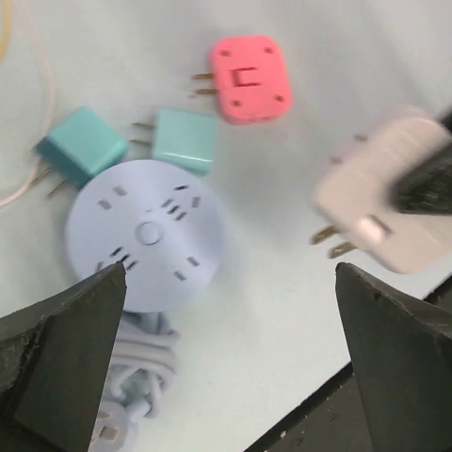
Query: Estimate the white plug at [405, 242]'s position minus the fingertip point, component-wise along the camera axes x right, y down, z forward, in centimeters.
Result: (7.4, -1.2, 0.4)
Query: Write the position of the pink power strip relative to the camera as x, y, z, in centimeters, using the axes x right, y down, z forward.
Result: (1.1, -12.6, 28.3)
